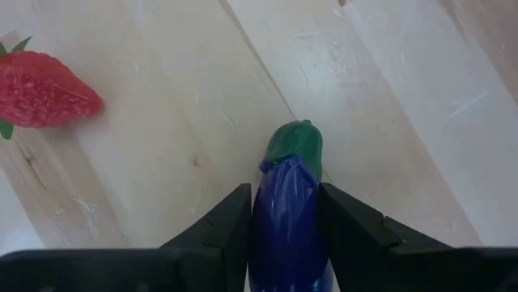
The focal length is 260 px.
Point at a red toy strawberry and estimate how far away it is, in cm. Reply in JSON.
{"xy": [47, 98], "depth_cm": 10.5}
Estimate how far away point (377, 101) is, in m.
0.118
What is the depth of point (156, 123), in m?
0.123
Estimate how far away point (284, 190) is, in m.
0.090
